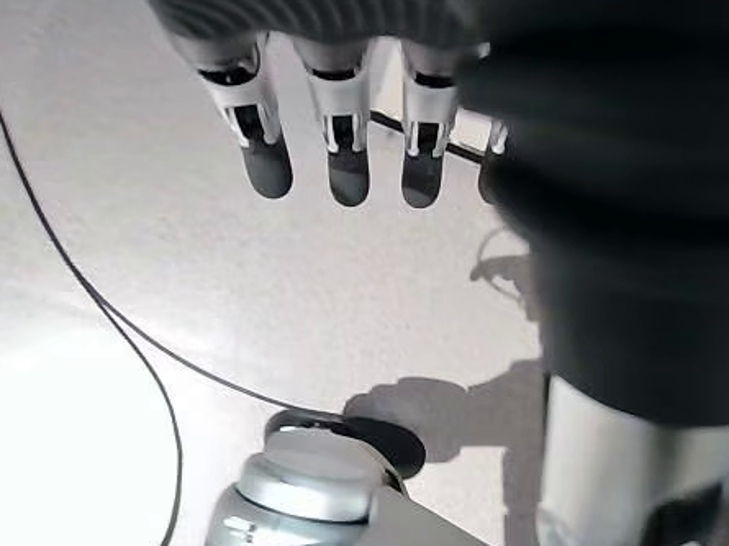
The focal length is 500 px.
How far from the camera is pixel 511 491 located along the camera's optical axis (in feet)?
1.967

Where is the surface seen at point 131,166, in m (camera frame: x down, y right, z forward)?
(-0.129, -0.289, 0.655)

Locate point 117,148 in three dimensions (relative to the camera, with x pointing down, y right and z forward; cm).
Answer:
(-15.2, -30.7, 66.0)

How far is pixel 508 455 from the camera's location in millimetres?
611

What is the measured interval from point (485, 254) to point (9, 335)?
23.35 inches

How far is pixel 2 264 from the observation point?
61.8cm

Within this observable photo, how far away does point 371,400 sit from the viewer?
0.611 m

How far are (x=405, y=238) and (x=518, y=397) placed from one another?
0.840 ft

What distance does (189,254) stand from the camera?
633 mm

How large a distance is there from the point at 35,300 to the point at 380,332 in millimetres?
414

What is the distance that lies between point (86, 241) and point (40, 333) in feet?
0.397

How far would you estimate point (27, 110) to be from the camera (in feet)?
2.189

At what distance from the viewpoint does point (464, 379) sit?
0.630m

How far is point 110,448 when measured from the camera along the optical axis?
570mm

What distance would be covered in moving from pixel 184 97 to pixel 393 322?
0.390 meters

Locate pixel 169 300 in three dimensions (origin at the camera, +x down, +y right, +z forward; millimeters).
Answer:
(35, -238, 618)

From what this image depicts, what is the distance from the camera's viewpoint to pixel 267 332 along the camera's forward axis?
61.7 cm

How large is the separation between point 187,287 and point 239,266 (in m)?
0.068
